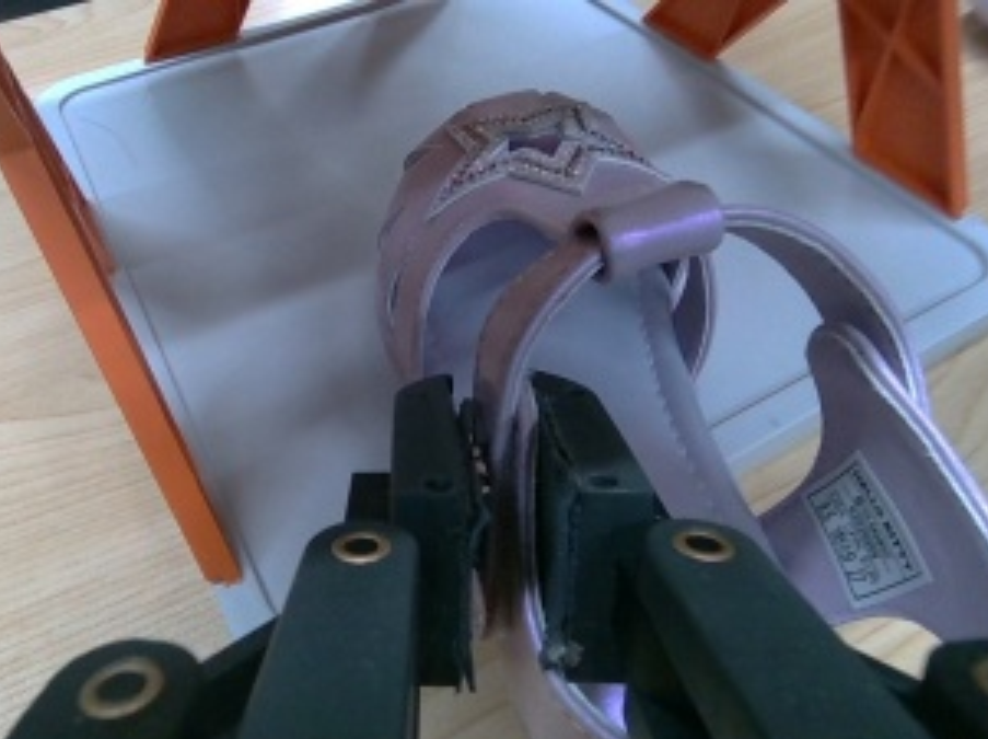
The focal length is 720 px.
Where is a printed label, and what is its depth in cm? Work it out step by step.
Location: (874, 553)
Opposite edges: (837, 469), (893, 595)
Size in pixels = sqrt((893 - 837)^2 + (595 - 469)^2) = 138 px
Physical size ≈ 2.2 cm
Depth = focal length * physical size / size in pixels = 720 * 2.2 / 138 = 11.5 cm
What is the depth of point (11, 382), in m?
0.20
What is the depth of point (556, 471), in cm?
8.2
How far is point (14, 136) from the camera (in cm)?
11.8
